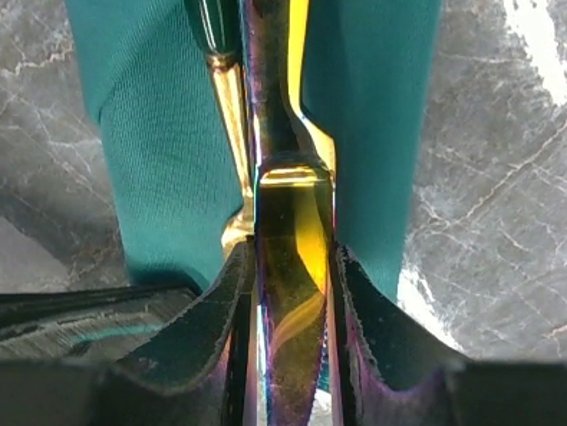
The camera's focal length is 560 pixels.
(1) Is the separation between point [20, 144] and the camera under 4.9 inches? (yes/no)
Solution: no
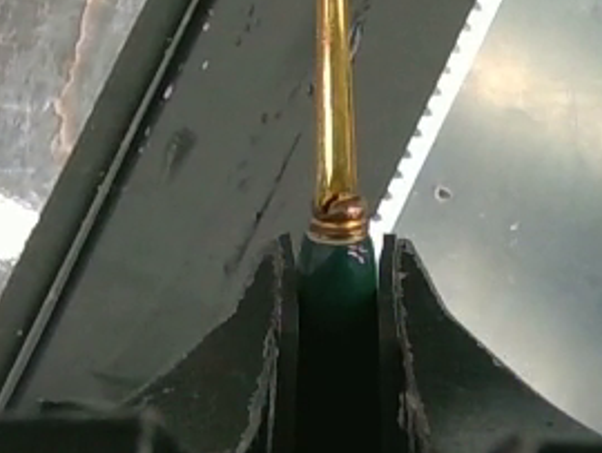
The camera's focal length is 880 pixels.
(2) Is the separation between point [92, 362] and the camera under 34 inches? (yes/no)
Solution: yes
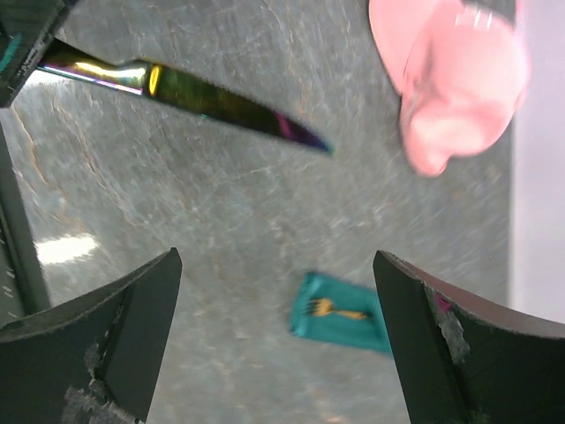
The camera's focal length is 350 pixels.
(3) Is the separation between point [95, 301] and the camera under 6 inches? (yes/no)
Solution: yes
